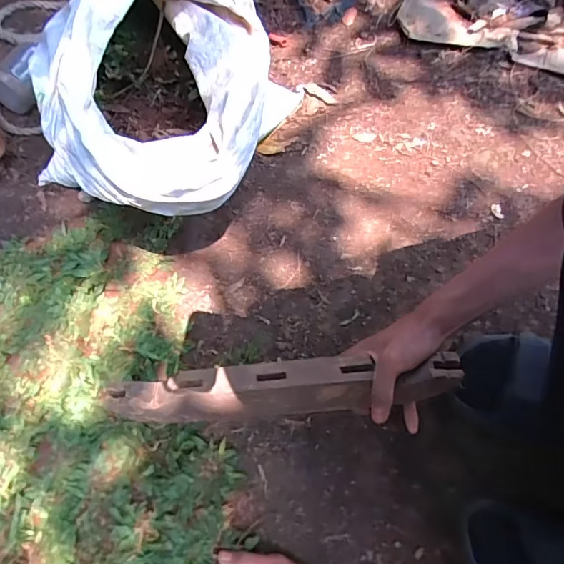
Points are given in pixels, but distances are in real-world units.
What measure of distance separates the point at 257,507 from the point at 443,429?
23.0 centimetres

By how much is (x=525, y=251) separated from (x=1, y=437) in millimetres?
662

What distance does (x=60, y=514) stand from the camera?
56.5 centimetres

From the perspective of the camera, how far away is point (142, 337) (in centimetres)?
63.8

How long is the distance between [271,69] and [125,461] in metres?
0.719

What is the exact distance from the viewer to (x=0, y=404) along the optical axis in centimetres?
61.5

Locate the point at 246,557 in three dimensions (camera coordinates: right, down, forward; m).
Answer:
(-0.040, 0.284, 0.510)

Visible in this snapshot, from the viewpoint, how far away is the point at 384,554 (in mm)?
538

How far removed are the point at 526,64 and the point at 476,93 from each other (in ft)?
0.347

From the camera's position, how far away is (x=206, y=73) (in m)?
0.541

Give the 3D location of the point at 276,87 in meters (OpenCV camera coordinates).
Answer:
(-0.013, -0.360, 0.812)

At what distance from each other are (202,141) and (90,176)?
0.139m

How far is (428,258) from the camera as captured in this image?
67.1cm

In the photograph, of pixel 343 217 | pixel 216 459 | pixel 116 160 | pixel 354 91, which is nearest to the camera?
pixel 116 160

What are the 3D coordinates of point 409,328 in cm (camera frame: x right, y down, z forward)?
(12.5, 4.3, 48.1)

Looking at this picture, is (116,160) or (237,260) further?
(237,260)

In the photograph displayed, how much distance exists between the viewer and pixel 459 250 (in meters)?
0.669

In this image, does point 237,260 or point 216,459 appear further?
point 237,260

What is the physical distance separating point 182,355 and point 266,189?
0.289m

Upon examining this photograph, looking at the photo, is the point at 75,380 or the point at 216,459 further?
the point at 75,380

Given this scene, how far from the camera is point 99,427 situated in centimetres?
60.0

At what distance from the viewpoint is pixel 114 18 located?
44.8cm

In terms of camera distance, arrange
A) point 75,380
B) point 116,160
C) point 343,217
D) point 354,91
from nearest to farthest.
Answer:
point 116,160, point 75,380, point 343,217, point 354,91
